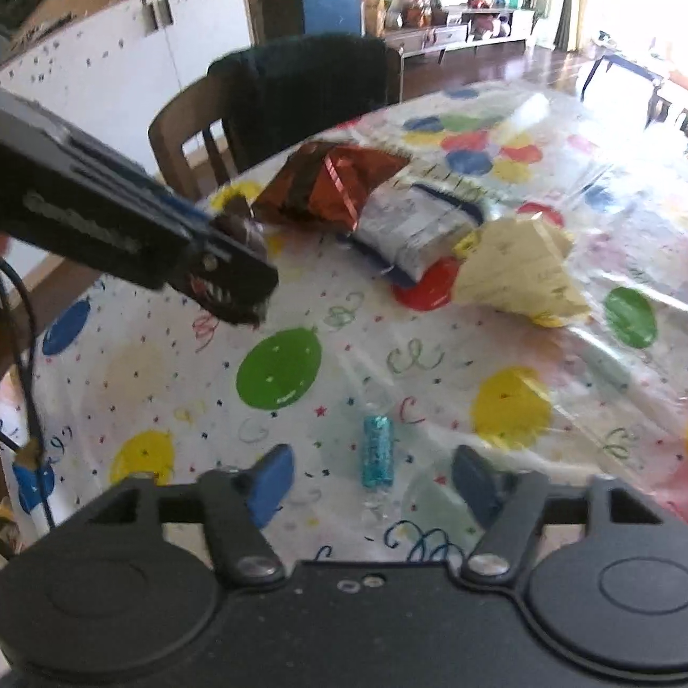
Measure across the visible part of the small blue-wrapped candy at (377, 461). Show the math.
Real size ~ 3.5 cm
Edge pixels: (377, 415), (377, 489)
Apparent size = 489 - 415 = 74 px
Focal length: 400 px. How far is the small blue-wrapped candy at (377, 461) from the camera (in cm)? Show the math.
Depth = focal length * real size / apparent size = 400 * 3.5 / 74 = 18.9 cm
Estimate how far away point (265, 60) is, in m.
0.444
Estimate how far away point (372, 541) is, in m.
0.164
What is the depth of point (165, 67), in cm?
113.9
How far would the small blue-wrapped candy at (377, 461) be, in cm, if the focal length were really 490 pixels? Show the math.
Depth = focal length * real size / apparent size = 490 * 3.5 / 74 = 23.2 cm
